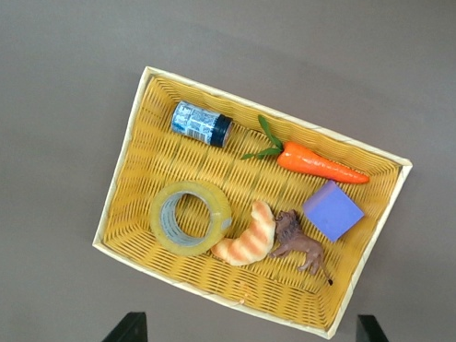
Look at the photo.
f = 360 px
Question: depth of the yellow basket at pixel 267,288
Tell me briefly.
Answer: Maybe 57.0 cm.

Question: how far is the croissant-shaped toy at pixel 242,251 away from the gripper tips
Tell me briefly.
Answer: About 38.5 cm from the croissant-shaped toy at pixel 242,251.

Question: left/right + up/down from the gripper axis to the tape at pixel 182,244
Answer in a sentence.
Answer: It's 12.8 cm to the left and 5.9 cm down in the gripper's frame.

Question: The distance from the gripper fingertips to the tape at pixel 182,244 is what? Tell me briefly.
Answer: approx 38.8 cm

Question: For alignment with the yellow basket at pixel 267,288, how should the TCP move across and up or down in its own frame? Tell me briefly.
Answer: Shift 0.3 cm to the left and 14.0 cm down.

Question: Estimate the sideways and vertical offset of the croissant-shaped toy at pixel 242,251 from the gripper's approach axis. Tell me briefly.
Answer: You'd move 4.0 cm to the left and 7.3 cm down.

